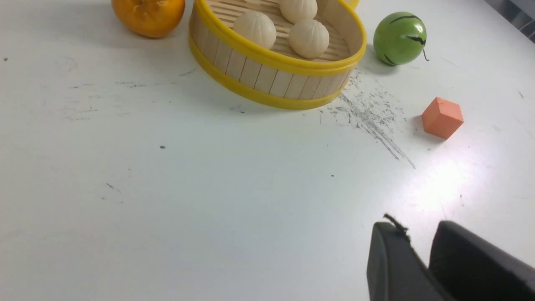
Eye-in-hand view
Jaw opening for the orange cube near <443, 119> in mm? 49 mm
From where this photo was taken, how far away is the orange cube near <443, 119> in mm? 491 mm
